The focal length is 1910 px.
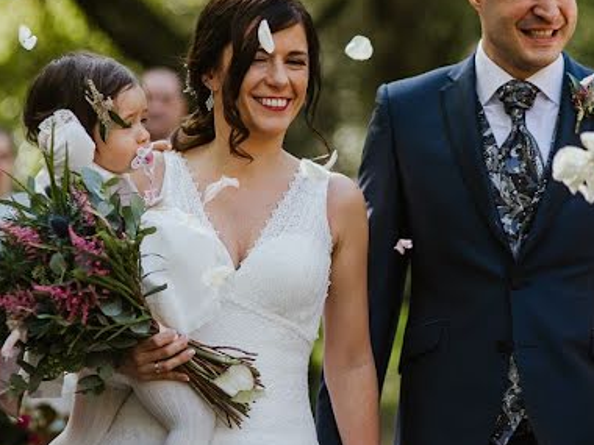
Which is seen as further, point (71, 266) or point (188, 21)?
point (188, 21)

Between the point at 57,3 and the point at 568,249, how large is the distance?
12.6 m

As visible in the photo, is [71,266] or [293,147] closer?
[71,266]

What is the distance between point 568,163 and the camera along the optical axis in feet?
11.5

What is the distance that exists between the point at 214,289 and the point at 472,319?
2.36 feet

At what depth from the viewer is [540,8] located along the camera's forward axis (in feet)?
14.9

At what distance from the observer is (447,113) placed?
15.3 feet

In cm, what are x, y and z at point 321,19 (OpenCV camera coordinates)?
(19, -160, 1511)

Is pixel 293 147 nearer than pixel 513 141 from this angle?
No

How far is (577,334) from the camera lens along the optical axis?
14.7ft

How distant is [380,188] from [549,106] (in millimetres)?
457

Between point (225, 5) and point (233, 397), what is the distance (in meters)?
0.91

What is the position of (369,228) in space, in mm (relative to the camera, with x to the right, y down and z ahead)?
(176, 15, 4634)

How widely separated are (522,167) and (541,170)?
47mm

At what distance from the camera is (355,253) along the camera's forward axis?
444cm

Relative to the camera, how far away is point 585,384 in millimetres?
4481

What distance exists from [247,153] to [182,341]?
0.55 metres

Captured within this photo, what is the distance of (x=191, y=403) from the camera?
4131mm

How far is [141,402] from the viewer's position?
4.19 m

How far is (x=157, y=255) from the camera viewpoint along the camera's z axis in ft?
13.5

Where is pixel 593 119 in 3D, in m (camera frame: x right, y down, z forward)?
(0.71, -0.25, 4.53)
